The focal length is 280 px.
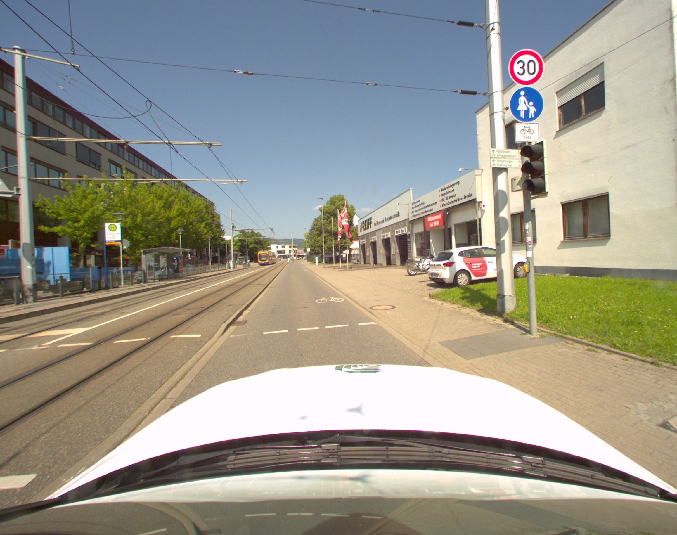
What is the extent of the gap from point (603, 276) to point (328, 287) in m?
10.7

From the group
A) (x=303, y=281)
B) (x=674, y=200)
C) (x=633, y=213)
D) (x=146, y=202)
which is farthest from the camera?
(x=146, y=202)

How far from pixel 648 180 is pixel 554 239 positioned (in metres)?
3.46

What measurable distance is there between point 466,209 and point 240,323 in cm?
1442

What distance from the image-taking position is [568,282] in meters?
7.85

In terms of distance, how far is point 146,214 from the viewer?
30.0 metres

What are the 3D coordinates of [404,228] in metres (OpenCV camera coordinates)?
(6.14, -3.52, 25.45)

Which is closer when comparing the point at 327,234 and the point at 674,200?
the point at 674,200

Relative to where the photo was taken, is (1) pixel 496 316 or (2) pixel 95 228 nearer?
(1) pixel 496 316

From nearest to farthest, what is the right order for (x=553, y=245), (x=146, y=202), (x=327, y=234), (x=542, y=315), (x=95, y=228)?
(x=542, y=315)
(x=553, y=245)
(x=95, y=228)
(x=146, y=202)
(x=327, y=234)

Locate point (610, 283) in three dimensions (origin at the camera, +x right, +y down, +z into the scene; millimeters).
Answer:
(7181, 432, 7093)

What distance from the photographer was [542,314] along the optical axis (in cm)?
528

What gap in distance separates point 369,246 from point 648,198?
30492 millimetres

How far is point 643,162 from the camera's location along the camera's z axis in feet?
25.4

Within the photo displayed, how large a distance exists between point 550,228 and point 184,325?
13173mm

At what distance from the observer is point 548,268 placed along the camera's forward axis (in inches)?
439

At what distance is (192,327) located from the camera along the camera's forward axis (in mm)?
6572

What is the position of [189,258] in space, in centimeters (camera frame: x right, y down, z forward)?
(-2682, -175, 5293)

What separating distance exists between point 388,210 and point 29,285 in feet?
84.3

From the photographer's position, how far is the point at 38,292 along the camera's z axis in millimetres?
11740

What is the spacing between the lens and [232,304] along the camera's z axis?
31.5 feet

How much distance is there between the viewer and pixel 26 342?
591cm

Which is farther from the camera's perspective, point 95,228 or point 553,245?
point 95,228
